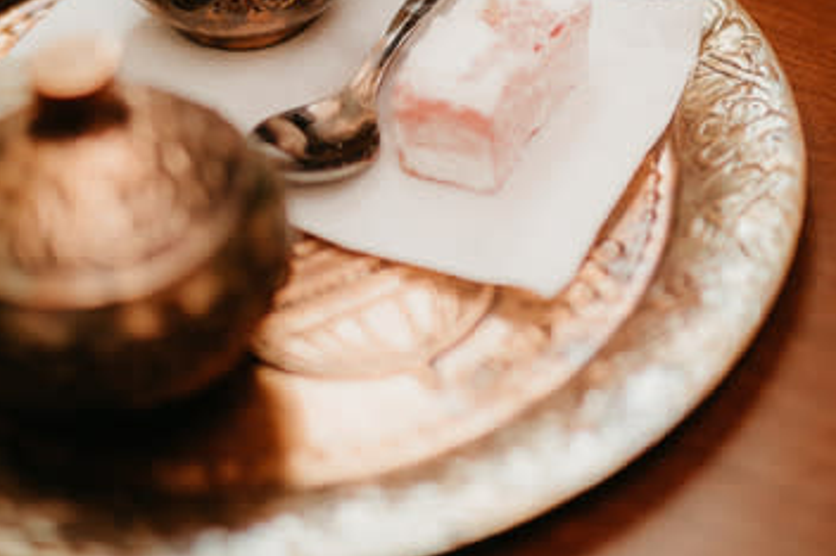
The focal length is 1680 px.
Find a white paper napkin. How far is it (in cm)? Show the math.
Location: (393, 196)
Opposite edges: (1, 60), (642, 153)
Apparent size = √((642 − 1)² + (153 − 60)²) = 648 px
Actual size ≈ 13.5 cm
Distance = focal length × actual size / apparent size = 1680 × 13.5 / 648 = 35.0 cm
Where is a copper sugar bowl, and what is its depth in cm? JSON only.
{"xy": [103, 245], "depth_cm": 26.2}
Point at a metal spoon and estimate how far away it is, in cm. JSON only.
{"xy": [355, 103], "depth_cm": 34.9}
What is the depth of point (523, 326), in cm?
31.5
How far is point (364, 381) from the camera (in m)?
0.307
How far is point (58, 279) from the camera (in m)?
0.261
